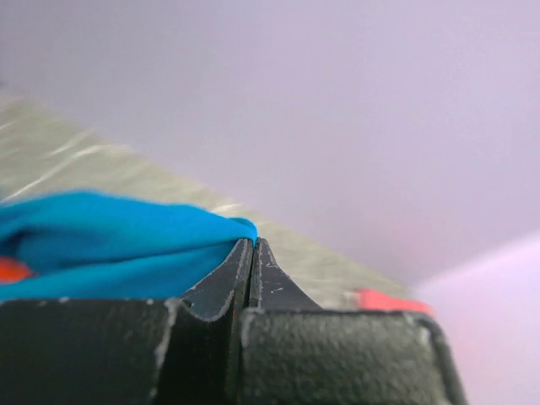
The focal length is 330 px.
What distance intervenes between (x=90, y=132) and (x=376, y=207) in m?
0.62

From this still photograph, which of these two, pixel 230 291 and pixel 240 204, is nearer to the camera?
pixel 230 291

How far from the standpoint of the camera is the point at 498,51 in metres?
0.49

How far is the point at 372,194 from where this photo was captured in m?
0.73

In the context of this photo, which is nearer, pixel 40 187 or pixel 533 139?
pixel 40 187

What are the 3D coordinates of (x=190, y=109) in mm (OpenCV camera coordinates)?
(-138, -168, 580)

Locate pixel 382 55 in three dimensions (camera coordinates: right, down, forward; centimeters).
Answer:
(17.3, -22.7, 49.9)

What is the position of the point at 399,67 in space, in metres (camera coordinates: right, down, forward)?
(0.205, -0.214, 0.513)

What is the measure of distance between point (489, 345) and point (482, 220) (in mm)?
327

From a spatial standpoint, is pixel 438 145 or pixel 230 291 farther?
pixel 438 145

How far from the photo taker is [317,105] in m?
0.57

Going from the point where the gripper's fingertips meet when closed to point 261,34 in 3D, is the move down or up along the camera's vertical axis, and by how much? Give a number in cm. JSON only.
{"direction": "up", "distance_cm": 26.7}

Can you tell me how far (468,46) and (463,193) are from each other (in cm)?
34.6

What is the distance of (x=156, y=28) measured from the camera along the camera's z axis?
1.568ft

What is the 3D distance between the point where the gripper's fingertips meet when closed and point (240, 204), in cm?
61.6

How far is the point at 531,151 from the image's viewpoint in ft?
2.07

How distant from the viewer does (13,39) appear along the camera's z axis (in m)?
0.49

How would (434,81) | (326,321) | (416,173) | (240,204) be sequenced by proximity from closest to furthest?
(326,321)
(434,81)
(416,173)
(240,204)

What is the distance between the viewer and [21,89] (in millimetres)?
554

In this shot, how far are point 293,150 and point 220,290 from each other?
1.889 feet

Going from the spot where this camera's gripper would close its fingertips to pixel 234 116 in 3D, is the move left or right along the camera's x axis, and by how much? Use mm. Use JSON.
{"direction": "left", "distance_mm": 56}

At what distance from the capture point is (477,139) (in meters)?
0.61

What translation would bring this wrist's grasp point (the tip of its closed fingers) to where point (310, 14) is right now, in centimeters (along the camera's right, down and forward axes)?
(6.5, -28.4, 31.0)

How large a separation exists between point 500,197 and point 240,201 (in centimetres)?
58.6

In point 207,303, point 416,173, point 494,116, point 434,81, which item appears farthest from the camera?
point 416,173

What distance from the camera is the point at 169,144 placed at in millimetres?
639
